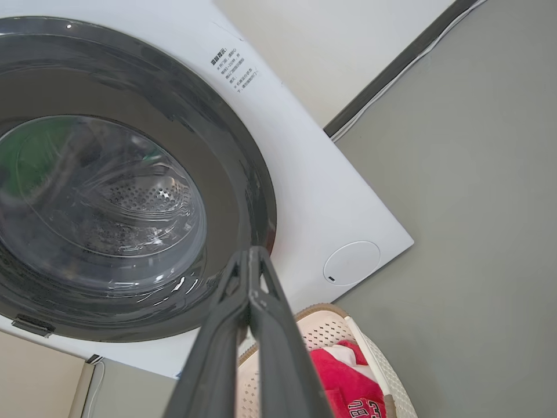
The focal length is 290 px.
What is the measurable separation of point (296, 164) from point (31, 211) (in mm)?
381

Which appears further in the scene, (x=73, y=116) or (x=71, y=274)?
(x=71, y=274)

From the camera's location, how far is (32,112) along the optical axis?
0.260 m

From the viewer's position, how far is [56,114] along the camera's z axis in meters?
0.264

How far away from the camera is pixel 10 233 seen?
0.357 metres

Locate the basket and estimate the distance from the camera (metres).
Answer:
[324,328], 0.466 metres

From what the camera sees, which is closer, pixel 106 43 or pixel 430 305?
pixel 106 43

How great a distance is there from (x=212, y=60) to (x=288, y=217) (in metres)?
0.231

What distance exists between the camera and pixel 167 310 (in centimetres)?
48.2

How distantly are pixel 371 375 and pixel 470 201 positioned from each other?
0.341 meters

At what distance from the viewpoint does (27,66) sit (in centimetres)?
23.1

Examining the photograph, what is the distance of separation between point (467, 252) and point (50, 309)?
689mm

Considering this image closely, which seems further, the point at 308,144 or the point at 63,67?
the point at 308,144

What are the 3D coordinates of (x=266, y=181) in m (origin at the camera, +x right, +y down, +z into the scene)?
(-0.015, -0.033, 0.341)

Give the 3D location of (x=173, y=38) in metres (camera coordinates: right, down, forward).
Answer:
(-0.105, -0.172, 0.273)

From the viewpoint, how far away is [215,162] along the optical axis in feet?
1.030

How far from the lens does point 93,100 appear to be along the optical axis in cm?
25.8

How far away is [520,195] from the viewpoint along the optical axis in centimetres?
48.3
